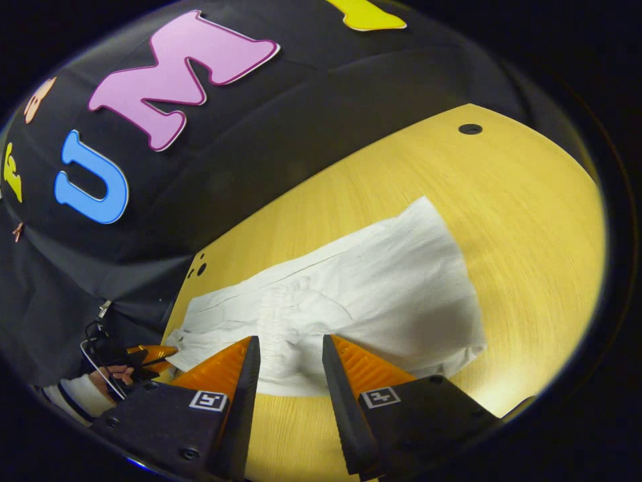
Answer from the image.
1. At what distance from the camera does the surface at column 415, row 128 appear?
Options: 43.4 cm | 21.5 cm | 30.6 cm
43.4 cm
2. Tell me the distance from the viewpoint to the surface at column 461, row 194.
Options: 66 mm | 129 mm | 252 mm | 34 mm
252 mm
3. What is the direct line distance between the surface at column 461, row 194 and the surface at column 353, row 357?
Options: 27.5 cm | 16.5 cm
27.5 cm
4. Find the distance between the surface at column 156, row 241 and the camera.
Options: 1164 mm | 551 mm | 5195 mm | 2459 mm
551 mm
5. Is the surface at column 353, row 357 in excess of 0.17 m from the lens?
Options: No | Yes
No
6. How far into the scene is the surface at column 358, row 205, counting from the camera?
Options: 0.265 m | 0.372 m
0.372 m
